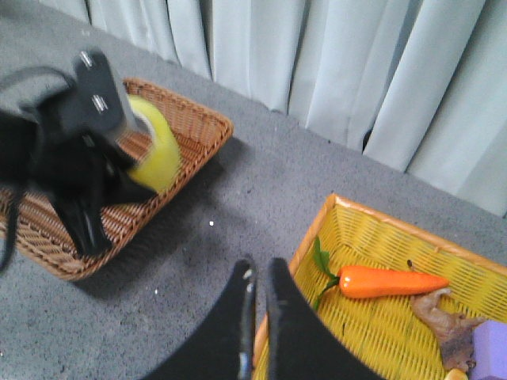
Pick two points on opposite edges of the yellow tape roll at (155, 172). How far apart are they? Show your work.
True size ≈ 8.7 cm
Edge pixels: (154, 105), (154, 189)
Apparent size = 189 − 105 = 84 px
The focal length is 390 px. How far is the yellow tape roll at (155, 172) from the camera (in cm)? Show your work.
Distance = focal length × true size ÷ apparent size = 390 × 8.7 ÷ 84 = 40.4 cm
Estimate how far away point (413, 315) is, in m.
0.493
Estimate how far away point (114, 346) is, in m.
0.464
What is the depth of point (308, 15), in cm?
60.1
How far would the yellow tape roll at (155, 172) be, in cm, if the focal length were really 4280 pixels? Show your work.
Distance = focal length × true size ÷ apparent size = 4280 × 8.7 ÷ 84 = 443.3 cm
